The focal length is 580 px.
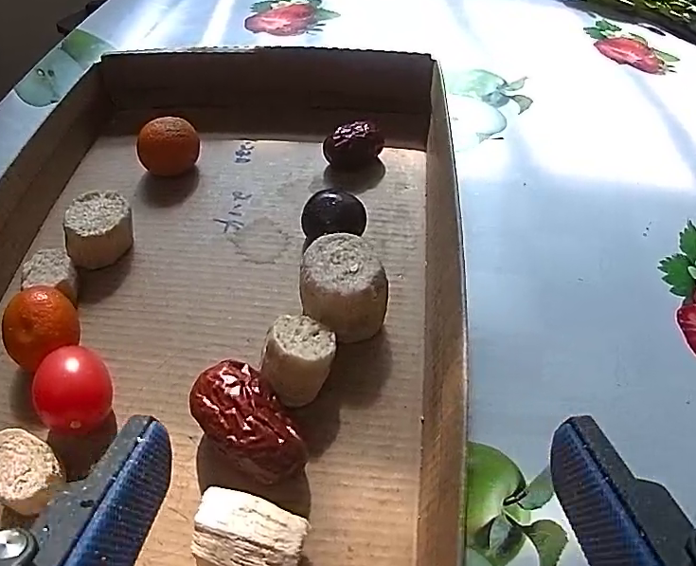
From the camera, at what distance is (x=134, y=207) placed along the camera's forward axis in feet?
0.883

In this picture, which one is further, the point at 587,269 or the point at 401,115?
the point at 401,115

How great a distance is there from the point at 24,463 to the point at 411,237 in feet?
0.591

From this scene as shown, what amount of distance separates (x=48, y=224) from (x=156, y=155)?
6.7cm

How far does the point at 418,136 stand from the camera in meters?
0.300

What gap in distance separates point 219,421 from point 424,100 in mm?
210

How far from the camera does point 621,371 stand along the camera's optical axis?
0.208m

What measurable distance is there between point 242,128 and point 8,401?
0.613ft

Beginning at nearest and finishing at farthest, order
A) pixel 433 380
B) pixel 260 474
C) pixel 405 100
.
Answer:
pixel 260 474, pixel 433 380, pixel 405 100

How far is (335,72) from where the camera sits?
30.1 centimetres

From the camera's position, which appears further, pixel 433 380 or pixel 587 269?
pixel 587 269

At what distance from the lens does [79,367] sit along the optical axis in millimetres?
182

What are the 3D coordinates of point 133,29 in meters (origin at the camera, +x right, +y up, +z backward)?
(-0.165, 0.191, -0.394)

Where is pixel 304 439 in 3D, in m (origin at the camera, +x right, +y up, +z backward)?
(-0.015, -0.053, -0.192)

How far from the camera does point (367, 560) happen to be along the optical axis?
16.5 cm

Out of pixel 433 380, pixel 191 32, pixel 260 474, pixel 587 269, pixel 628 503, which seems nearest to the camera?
pixel 628 503

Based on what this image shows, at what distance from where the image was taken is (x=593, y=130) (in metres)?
0.309

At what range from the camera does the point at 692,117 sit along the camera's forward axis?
1.055ft

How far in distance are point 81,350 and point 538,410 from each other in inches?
6.45

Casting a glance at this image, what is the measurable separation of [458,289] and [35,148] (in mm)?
220

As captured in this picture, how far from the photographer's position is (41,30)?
55.00 inches

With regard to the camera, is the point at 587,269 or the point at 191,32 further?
the point at 191,32

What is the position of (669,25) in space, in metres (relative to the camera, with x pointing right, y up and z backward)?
(0.276, 0.221, -0.411)
